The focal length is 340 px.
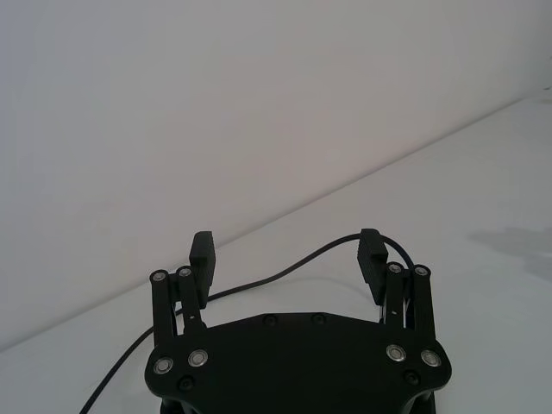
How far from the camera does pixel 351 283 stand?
33.6cm

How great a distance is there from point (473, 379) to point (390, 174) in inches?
13.21

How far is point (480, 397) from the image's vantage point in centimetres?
21.6

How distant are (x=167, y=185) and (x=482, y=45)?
0.550m

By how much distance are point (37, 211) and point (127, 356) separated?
0.166 meters

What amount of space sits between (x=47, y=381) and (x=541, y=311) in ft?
1.454

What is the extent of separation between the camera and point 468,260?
12.71 inches

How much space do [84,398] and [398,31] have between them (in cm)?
56.0

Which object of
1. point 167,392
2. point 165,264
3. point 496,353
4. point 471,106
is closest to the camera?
point 167,392

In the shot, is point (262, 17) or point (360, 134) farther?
point (360, 134)

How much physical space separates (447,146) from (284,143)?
0.296 metres

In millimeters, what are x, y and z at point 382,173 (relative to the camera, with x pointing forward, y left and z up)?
(522, -165, 53)

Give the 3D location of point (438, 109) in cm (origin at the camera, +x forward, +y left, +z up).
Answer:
(54.9, -26.6, 16.1)

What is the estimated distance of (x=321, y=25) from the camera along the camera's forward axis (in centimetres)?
40.5

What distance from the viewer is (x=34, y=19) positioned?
11.03 inches

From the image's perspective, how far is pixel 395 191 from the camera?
0.473 m

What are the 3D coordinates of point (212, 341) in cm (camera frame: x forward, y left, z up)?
(11.4, 2.1, -4.5)

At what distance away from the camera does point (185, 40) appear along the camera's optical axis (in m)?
0.340

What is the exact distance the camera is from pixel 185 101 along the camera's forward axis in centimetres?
35.9

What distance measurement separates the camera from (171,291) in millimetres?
150

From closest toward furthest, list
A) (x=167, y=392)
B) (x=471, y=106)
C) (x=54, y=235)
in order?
1. (x=167, y=392)
2. (x=54, y=235)
3. (x=471, y=106)

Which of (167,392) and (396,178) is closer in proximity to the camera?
(167,392)

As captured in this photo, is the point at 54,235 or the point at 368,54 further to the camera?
the point at 368,54
